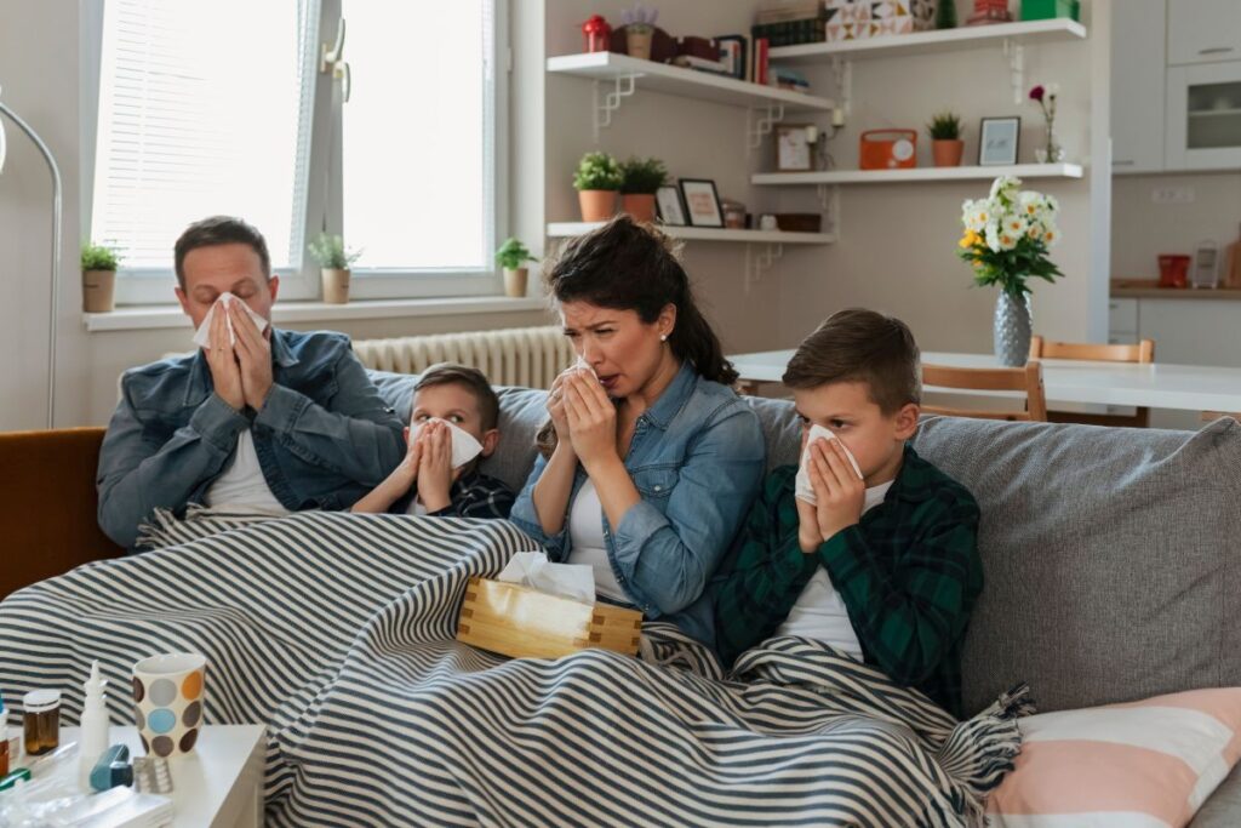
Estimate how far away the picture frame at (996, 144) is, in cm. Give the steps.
Opposite edges: (999, 116), (999, 166)
Physical size ≈ 19.1 cm
Size in the image = 166 − 116 = 50 px
Focal length ≈ 1290 px
Depth = focal length × physical size ÷ size in the image = 1290 × 19.1 ÷ 50 = 492.8 cm
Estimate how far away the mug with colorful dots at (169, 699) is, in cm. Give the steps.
Opposite edges: (169, 653), (169, 757)
Physical size ≈ 10.4 cm
Size in the image = 757 − 653 = 104 px
Depth = focal length × physical size ÷ size in the image = 1290 × 10.4 ÷ 104 = 129.0 cm
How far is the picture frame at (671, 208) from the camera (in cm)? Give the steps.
Opposite edges: (666, 185), (677, 226)
Physical size ≈ 15.9 cm
Size in the image = √((677 − 666)² + (226 − 185)²) = 42 px
Depth = focal length × physical size ÷ size in the image = 1290 × 15.9 ÷ 42 = 488.4 cm
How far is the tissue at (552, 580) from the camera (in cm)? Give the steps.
Opposite edges: (499, 573), (596, 599)
Physical size ≈ 13.8 cm
Size in the image = √((596 − 499)² + (599 − 573)²) = 100 px
Depth = focal length × physical size ÷ size in the image = 1290 × 13.8 ÷ 100 = 178.0 cm
